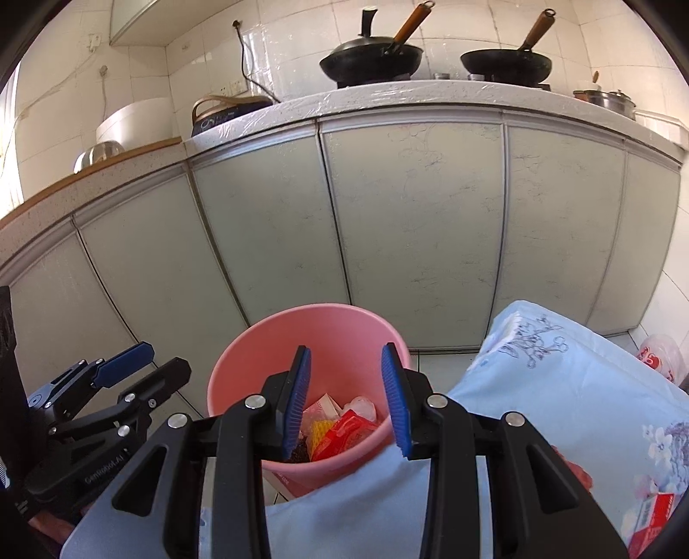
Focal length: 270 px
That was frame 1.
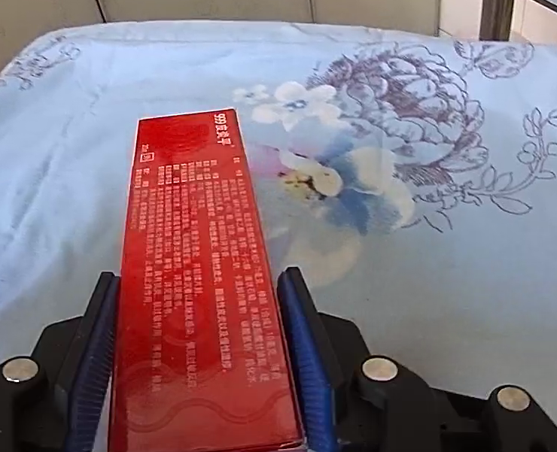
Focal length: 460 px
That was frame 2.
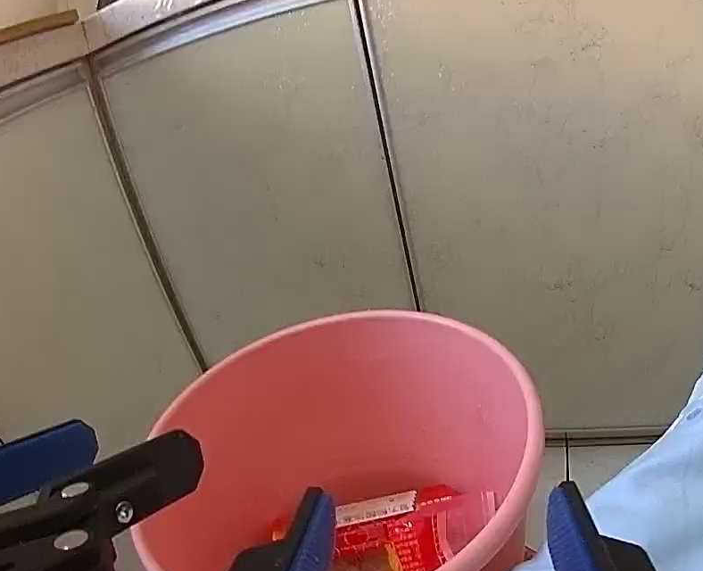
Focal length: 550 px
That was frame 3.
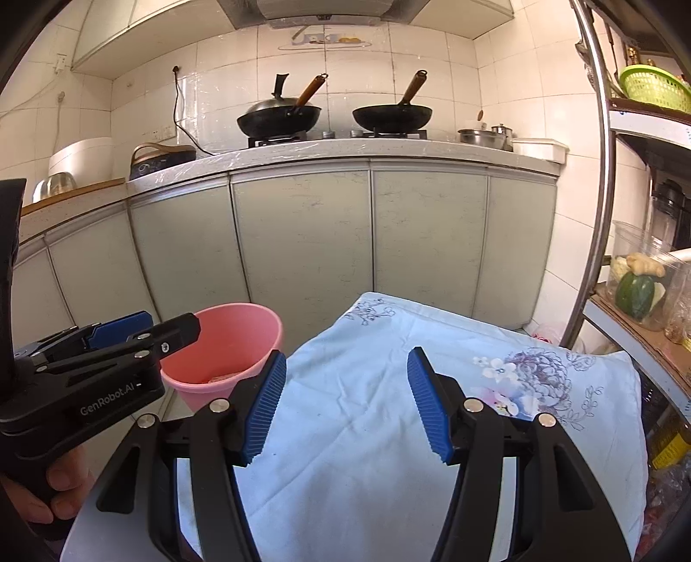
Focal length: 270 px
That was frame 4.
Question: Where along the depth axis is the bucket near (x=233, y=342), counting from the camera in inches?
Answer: 19.5

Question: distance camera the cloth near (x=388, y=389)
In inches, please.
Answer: 11.8

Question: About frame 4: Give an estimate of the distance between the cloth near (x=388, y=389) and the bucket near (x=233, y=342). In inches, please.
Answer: 13.4

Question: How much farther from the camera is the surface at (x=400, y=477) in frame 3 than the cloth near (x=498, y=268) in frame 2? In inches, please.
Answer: 8.4

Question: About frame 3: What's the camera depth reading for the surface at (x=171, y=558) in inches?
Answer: 9.6

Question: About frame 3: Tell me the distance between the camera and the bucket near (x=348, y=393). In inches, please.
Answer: 15.0

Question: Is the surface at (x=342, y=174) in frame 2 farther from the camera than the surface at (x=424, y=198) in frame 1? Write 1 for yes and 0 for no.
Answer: 0

